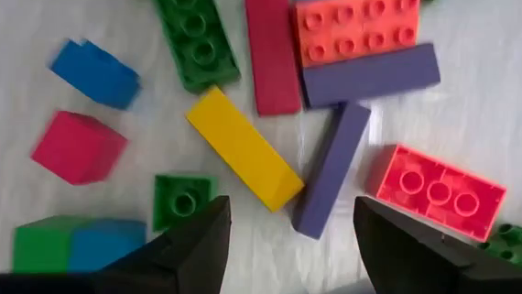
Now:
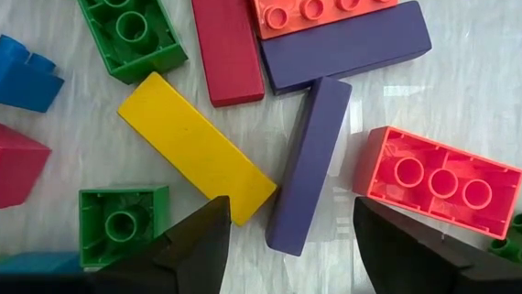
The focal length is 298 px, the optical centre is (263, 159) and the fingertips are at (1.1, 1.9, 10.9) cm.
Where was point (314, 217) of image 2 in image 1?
[332, 212]
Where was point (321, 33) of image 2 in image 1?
[351, 66]
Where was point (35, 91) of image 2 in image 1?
[124, 95]
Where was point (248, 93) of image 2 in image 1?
[288, 109]
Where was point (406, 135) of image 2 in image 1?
[411, 153]
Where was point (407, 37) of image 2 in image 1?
[420, 73]
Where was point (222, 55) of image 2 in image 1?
[270, 77]
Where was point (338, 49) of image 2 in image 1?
[363, 79]
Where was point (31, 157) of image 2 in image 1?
[117, 145]
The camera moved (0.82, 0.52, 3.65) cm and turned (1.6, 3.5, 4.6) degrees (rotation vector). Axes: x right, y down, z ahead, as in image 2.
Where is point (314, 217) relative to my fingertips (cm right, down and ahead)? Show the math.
Match in image 1: (332, 212)
Lens distortion: small
With the camera's turn undone = (332, 212) rotated by (-1.6, -3.5, -4.6) degrees = (318, 215)
Disparity in x = 318 - 314 = 4 px, too small to triangulate
Estimated depth ≈ 14.9 cm
Right of the camera = (x - centre x) · depth / focal length = (314 - 263) · 14.9 / 298 = 2.5 cm
Down from the camera = (y - centre y) · depth / focal length = (217 - 159) · 14.9 / 298 = 2.9 cm
From the fingertips = (right, down, depth) - fingertips = (2.5, 2.9, 14.9) - (1.1, 1.9, 10.9) = (1.4, 1.0, 4.0) cm
If I closed now, would that point be between the fingertips? no
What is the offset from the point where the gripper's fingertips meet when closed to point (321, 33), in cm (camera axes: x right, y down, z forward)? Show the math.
Match in image 1: (351, 66)
Lens distortion: small
With the camera's turn undone = (351, 66) rotated by (-1.6, -3.5, -4.6) degrees = (324, 71)
Disparity in y = 71 - 33 = 38 px
Pixels from centre = 71 - 159 = -88 px
Depth = (focal length · move down - pixels from centre · move ahead) / disparity = (298 · 0.52 - (-88) · 3.65) / 38 = (154.96 - (-321.2)) / 38 = 476.16 / 38 = 12.5 cm
Right of the camera = (x - centre x) · depth / focal length = (321 - 263) · 12.5 / 298 = 2.4 cm
Down from the camera = (y - centre y) · depth / focal length = (33 - 159) · 12.5 / 298 = -5.3 cm
From the fingertips = (right, down, depth) - fingertips = (2.4, -5.3, 12.5) - (1.1, 1.9, 10.9) = (1.3, -7.2, 1.6) cm
If I closed now, would that point be between the fingertips? no
